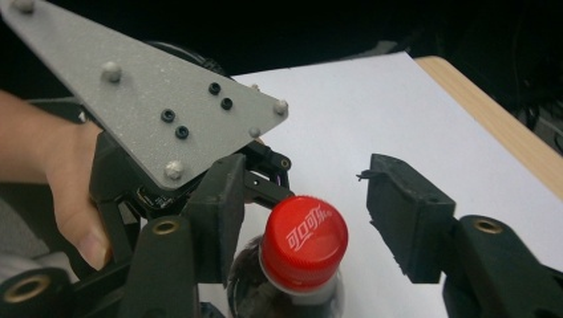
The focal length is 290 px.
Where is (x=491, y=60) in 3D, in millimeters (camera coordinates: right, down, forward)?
(988, -462, 1341)

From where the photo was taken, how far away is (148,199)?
0.437 feet

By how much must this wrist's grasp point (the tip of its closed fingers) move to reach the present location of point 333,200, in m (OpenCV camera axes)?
(0.054, 0.043, 0.229)

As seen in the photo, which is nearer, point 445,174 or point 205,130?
point 205,130

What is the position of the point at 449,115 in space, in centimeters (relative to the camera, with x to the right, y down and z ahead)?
(26.1, -6.6, 44.5)

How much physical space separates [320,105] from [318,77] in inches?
2.86

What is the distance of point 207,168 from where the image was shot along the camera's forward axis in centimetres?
10.2

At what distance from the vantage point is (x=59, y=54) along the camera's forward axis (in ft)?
0.277

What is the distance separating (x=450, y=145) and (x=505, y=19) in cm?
127.4

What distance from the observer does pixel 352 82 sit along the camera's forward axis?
1.602ft

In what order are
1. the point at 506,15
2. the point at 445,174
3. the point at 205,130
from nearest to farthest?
the point at 205,130 → the point at 445,174 → the point at 506,15

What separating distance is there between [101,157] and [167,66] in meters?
0.056

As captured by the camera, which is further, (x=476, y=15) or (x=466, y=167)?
(x=476, y=15)

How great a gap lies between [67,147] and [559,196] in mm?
537

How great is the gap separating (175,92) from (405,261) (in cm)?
9.1

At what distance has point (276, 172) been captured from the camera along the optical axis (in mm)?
188

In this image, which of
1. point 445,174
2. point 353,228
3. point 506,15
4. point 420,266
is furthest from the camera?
point 506,15

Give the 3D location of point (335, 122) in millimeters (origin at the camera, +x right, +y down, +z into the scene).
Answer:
(80, -53, 425)

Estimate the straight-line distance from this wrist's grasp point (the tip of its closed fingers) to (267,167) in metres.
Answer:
0.075

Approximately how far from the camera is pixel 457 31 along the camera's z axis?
132.5cm

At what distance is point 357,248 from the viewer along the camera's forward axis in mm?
305

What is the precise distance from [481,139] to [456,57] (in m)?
1.254

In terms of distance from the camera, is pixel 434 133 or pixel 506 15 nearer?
pixel 434 133

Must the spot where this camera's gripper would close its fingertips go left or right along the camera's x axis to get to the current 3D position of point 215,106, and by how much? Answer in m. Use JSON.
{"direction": "left", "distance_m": 0.033}

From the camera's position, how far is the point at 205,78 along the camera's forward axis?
108 mm

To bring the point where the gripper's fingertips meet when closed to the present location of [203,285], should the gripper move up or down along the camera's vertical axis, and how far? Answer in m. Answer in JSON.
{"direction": "down", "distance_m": 0.115}

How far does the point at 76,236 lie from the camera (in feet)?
0.430
